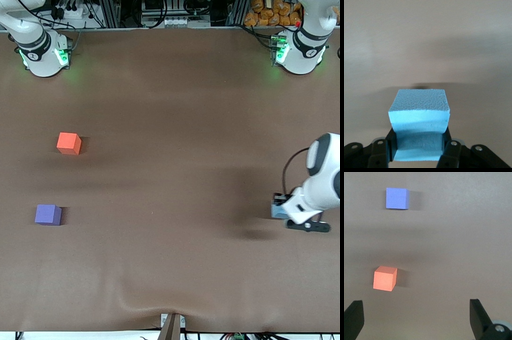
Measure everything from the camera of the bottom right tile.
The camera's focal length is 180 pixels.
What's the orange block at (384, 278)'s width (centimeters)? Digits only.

7.5

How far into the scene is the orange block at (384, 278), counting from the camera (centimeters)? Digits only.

58.2

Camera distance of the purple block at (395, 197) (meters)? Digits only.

0.535

